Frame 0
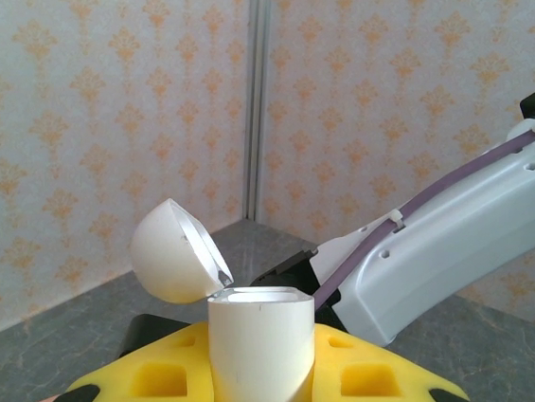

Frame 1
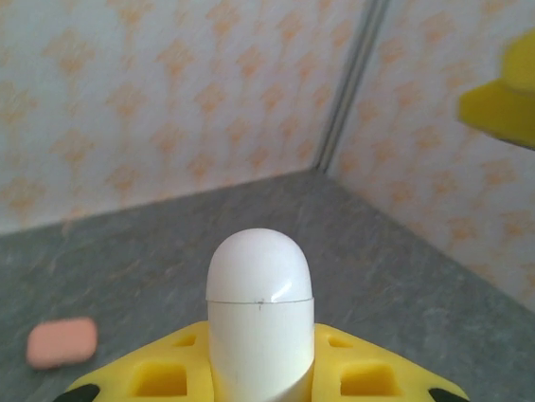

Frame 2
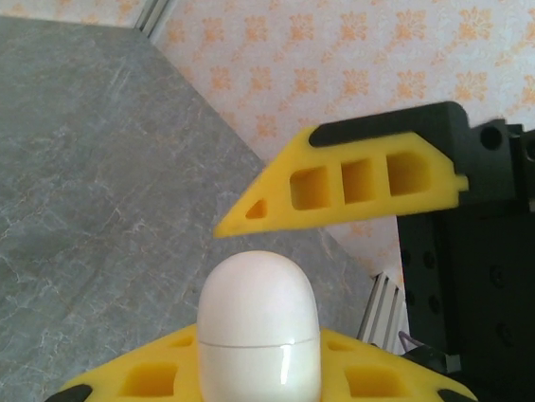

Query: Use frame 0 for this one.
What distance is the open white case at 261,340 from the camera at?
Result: From the lens, the open white case at 261,340 is about 0.064 m away.
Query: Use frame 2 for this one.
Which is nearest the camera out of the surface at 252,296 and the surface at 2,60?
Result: Weighing the surface at 252,296 against the surface at 2,60 for camera distance, the nearer is the surface at 252,296.
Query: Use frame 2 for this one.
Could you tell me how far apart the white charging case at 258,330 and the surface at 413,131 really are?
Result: A straight line from the white charging case at 258,330 to the surface at 413,131 would be 0.064 m long.
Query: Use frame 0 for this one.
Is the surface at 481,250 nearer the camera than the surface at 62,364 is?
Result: Yes.
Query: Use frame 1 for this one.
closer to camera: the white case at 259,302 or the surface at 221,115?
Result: Between the surface at 221,115 and the white case at 259,302, the nearer to the camera turns out to be the white case at 259,302.
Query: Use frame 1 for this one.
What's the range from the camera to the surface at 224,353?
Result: In camera coordinates, the surface at 224,353 has a depth of 0.065 m.
